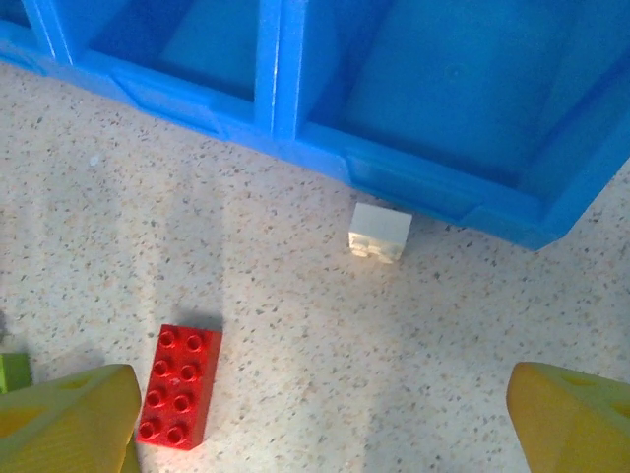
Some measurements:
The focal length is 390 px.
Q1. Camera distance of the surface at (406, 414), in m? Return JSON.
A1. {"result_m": 0.215}

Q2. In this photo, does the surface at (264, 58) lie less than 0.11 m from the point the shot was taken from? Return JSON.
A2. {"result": false}

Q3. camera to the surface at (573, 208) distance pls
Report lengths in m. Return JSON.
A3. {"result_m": 0.167}

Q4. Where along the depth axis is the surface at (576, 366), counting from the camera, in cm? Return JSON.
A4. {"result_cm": 21.2}

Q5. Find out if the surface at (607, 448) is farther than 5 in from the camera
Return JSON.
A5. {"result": false}

